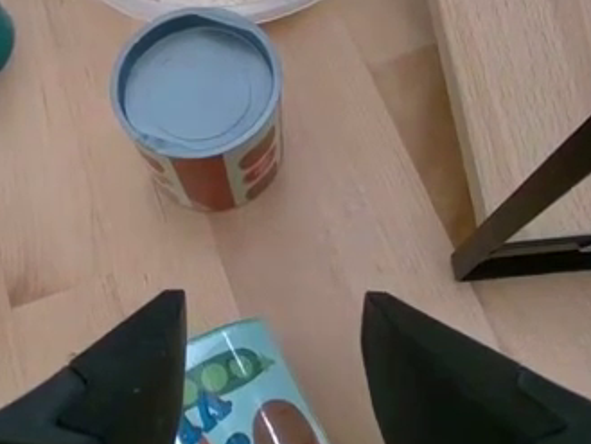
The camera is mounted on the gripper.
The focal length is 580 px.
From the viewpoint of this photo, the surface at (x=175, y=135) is 7.9 inches away.
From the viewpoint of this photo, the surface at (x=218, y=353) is 7.0 inches away.
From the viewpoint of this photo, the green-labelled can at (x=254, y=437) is 6.7 inches away.
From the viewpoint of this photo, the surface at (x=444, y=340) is 3.4 inches away.
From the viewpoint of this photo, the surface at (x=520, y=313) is 9.6 inches away.
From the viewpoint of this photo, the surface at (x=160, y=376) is 3.0 inches away.
